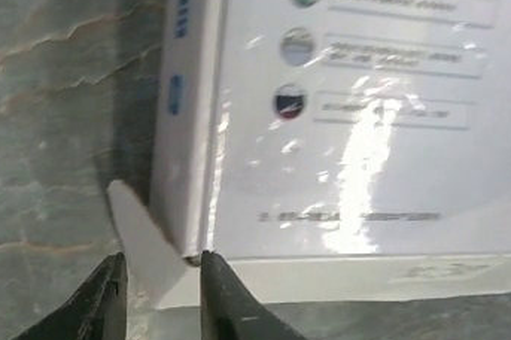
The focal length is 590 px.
### Relative to the TCP, is the box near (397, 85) off to the right?
yes

### What forward advance puts the fingertips level with the box in centimeters? Answer in a sentence.
Measured along the approach axis, the fingertips are short of the box by 9.5 centimetres.

